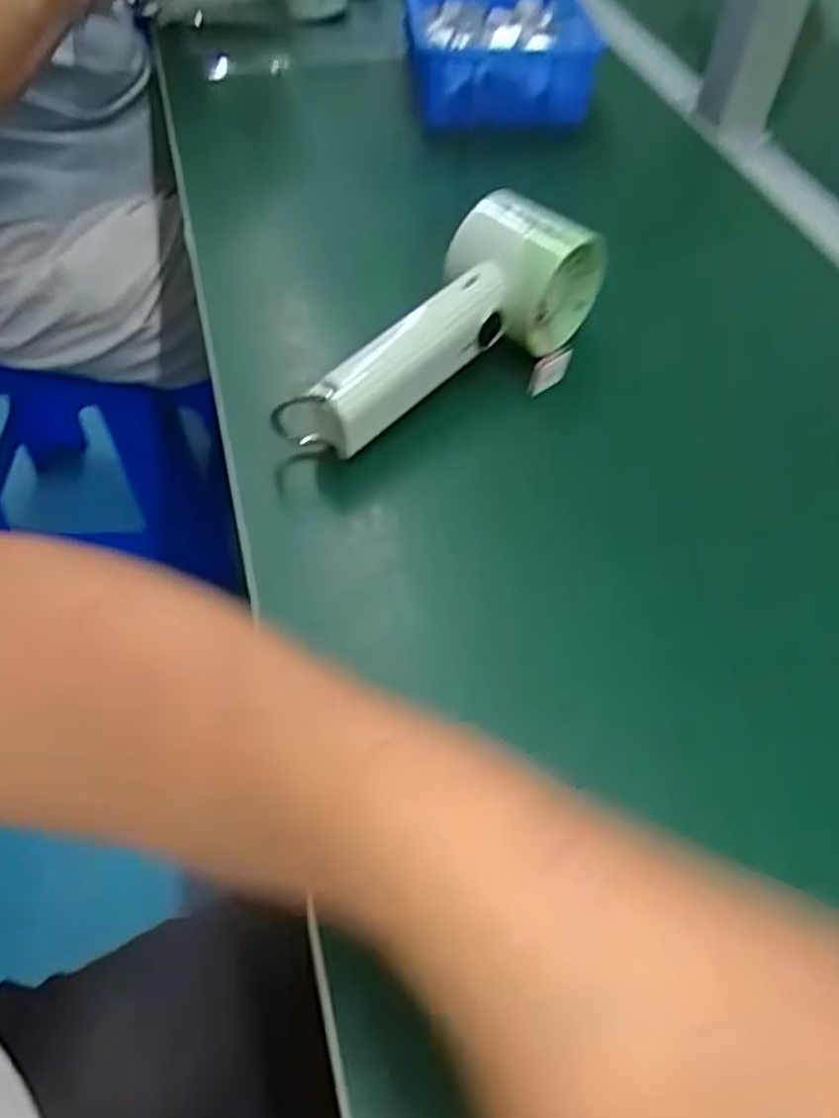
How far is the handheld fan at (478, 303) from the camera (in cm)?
38.2
